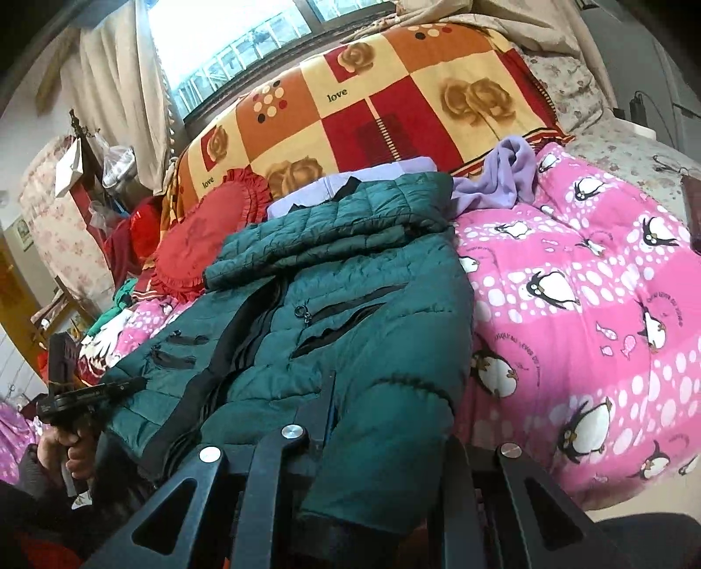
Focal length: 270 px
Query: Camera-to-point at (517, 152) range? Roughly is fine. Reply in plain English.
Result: I'd estimate 35 centimetres.
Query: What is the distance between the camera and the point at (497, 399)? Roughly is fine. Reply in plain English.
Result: Roughly 17 centimetres from the viewpoint.
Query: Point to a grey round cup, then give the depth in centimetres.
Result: No grey round cup in view, so I can't say.
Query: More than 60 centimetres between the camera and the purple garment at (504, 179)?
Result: no
